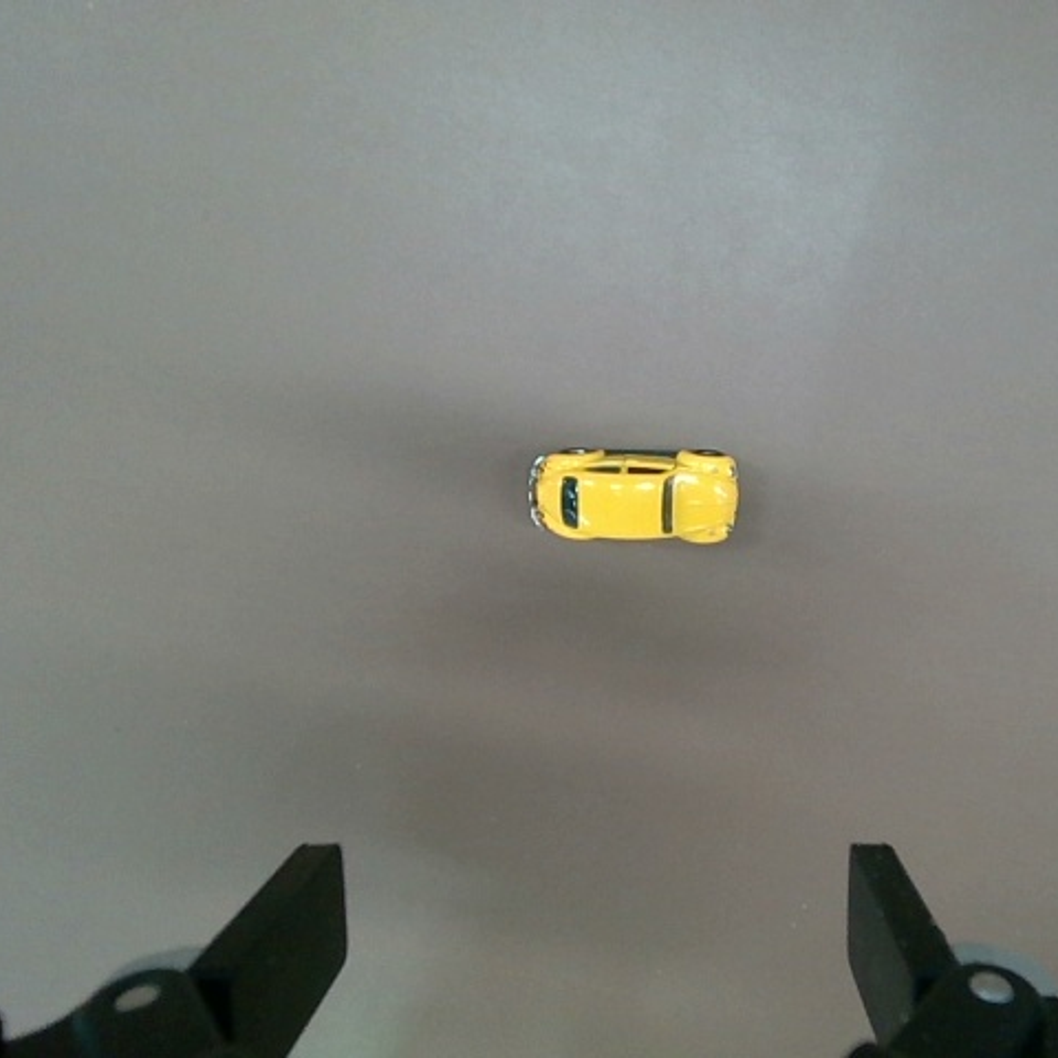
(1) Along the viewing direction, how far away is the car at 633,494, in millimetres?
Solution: 425 millimetres
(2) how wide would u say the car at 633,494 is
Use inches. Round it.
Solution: 2 inches
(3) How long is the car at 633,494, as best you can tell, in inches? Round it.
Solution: 4 inches
